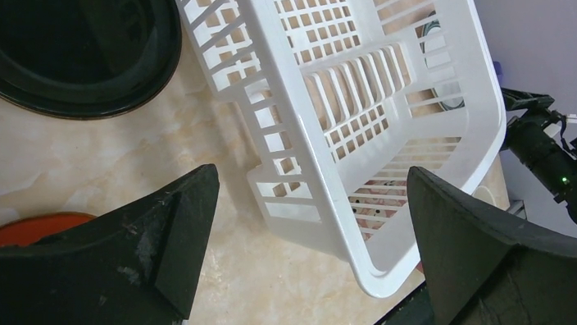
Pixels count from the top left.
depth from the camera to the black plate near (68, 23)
around 0.253 metres
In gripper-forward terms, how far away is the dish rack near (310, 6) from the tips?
around 0.306 metres
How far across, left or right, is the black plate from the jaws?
left by 0.175 metres
